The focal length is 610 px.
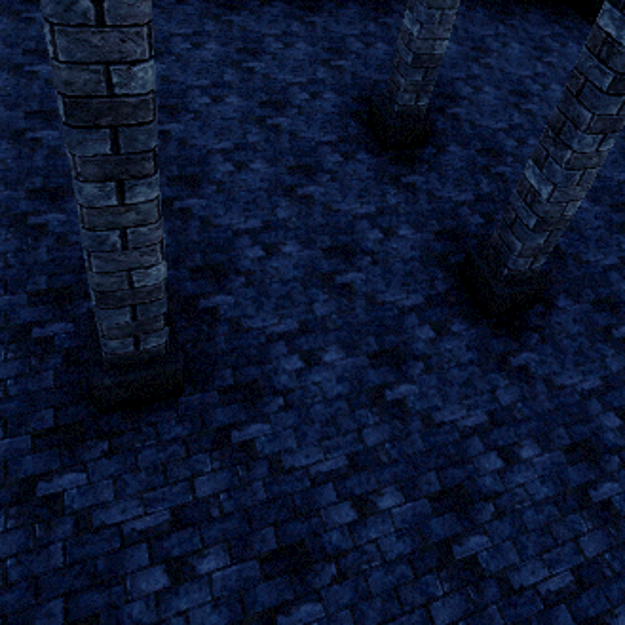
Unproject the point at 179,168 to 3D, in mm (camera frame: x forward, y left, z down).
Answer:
(7688, 1631, -1852)

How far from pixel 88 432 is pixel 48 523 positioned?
733 millimetres

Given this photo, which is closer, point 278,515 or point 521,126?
point 278,515

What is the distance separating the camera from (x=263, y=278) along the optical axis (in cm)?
680

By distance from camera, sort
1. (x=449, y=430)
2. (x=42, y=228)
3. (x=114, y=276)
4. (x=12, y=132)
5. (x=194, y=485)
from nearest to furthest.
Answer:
(x=114, y=276), (x=194, y=485), (x=449, y=430), (x=42, y=228), (x=12, y=132)

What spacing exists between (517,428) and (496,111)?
5.82 m

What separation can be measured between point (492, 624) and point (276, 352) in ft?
9.71

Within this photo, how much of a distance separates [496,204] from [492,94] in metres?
2.99

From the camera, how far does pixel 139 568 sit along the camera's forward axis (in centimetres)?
502

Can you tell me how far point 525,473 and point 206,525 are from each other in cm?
287

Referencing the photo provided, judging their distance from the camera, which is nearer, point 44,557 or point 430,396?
point 44,557

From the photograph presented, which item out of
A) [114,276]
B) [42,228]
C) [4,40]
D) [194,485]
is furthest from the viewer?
[4,40]

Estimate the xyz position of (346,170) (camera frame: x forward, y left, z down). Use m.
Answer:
(8.11, -0.49, -1.97)

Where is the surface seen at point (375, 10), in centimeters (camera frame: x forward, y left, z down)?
(1119, -124, -598)

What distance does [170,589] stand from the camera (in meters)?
4.96

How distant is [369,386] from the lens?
20.2ft

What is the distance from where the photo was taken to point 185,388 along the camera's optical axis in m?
5.92

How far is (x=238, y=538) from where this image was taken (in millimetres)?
5213

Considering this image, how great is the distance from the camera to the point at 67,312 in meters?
6.25

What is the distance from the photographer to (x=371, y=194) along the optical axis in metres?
7.87

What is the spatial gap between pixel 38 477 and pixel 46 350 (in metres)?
1.19

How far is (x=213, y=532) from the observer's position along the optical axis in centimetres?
522

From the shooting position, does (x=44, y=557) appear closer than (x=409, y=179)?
Yes
